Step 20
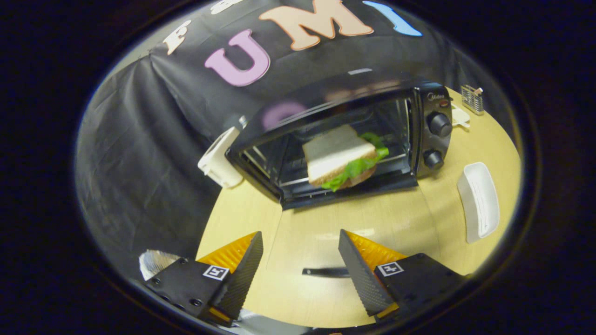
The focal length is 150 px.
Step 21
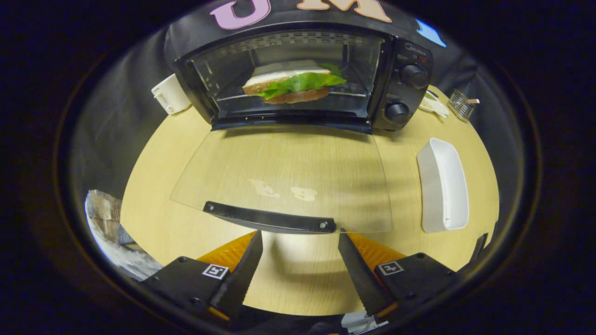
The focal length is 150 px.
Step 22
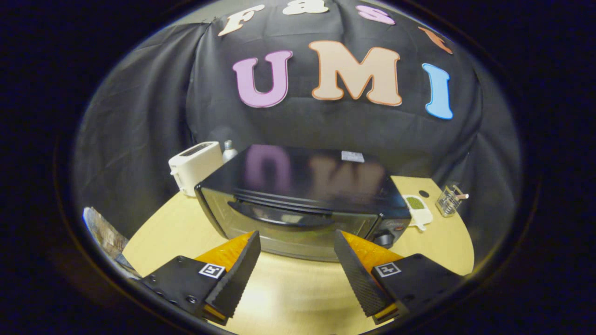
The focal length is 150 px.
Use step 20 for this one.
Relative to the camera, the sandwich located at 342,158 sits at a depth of 9 inches.
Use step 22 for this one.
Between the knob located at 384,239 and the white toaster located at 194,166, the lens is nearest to the knob.
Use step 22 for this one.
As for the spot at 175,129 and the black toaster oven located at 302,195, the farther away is the spot at 175,129.
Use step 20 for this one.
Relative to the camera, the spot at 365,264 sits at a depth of 3 inches.
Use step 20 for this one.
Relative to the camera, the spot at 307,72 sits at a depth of 19 inches.
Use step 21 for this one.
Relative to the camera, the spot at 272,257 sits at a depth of 6 inches.
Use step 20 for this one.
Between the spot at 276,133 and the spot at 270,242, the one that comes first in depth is the spot at 276,133.
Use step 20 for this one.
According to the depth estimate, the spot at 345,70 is 17 inches from the camera.
